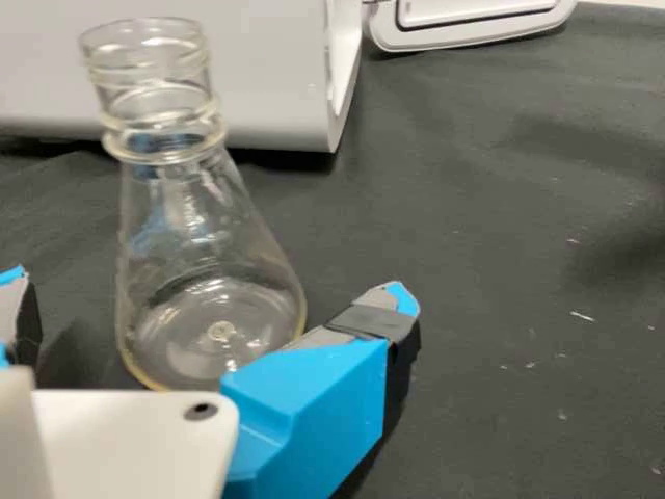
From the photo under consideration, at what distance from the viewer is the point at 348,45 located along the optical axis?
0.467 m

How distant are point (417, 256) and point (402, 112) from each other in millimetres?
194

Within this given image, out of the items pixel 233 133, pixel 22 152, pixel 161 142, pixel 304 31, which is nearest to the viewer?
pixel 161 142

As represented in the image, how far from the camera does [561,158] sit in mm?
340

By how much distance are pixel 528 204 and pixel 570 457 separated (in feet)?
0.550

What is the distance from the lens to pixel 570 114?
396 mm

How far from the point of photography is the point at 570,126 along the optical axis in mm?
380

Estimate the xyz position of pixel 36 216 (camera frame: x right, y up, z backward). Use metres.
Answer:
(-0.188, 0.022, -0.302)

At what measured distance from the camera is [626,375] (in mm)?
198

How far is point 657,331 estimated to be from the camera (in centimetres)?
21.6

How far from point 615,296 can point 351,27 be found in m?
0.377

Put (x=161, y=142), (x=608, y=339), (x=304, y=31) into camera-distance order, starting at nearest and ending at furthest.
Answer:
(x=161, y=142)
(x=608, y=339)
(x=304, y=31)

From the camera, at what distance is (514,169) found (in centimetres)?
32.9

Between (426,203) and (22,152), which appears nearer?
(426,203)

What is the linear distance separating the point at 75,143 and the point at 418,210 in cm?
27.6

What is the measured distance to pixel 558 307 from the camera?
0.751 ft

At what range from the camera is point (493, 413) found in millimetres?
186

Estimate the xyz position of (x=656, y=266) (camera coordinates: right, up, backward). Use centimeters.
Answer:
(17.3, -0.8, -24.9)

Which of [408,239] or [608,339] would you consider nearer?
[608,339]

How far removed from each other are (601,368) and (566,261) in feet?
0.232

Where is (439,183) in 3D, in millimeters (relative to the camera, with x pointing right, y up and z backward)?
(75, 46, -318)

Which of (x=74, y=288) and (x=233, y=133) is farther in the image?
(x=233, y=133)

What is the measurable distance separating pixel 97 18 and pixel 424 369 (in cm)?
27.4
